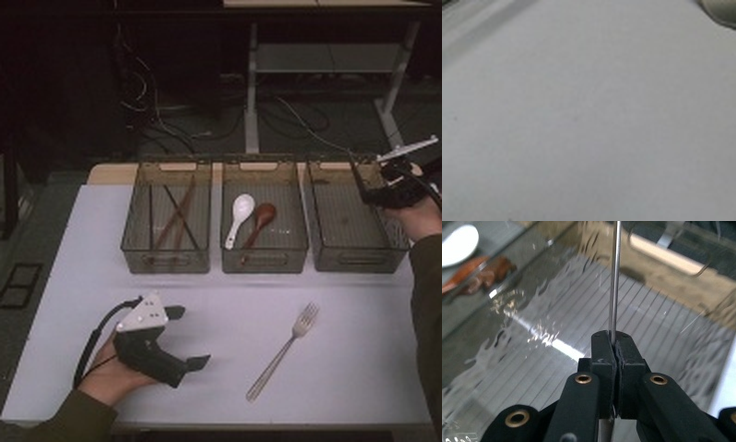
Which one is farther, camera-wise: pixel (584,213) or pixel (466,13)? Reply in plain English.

Pixel (466,13) is the farther one.

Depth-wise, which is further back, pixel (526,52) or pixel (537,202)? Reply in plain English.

pixel (526,52)

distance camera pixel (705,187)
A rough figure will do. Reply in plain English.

About 0.16 meters.

